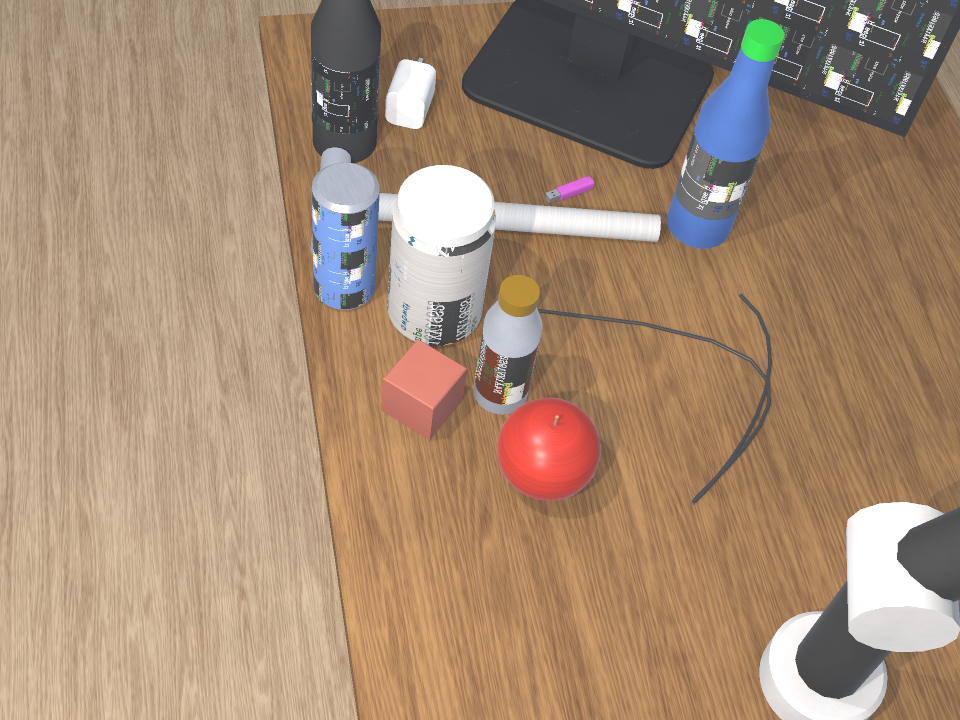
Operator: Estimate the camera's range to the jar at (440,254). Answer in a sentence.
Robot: The jar at (440,254) has a depth from the camera of 1.024 m.
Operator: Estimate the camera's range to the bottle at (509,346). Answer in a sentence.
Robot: The bottle at (509,346) has a depth from the camera of 1.018 m.
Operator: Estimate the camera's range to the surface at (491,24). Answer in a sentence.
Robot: The surface at (491,24) has a depth from the camera of 1.363 m.
